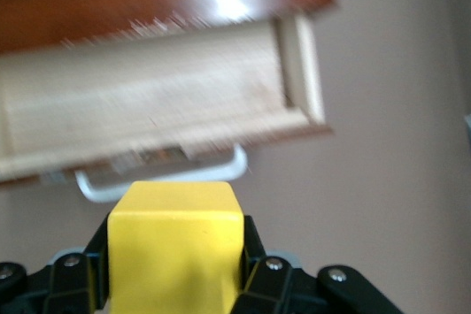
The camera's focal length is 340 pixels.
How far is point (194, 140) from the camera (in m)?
0.315
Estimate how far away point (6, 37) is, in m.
0.270
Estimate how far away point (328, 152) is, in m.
0.525
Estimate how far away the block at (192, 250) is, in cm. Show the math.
Physical size: about 5.0 cm
Opposite edges: (109, 250), (242, 250)
Apparent size = 242 - 109 = 133 px
Depth = focal length * physical size / apparent size = 340 * 5.0 / 133 = 12.8 cm
